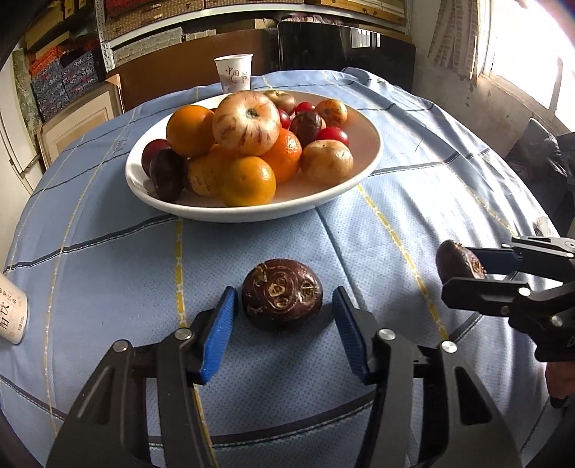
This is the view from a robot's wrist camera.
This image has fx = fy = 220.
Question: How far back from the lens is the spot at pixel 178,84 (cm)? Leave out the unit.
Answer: 85.3

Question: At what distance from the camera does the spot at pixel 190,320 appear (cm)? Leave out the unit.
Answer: 11.9

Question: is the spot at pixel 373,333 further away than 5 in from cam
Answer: no

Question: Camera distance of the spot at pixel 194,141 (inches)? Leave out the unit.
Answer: 4.9

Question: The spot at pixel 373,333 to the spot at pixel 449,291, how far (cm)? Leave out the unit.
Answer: 5.6

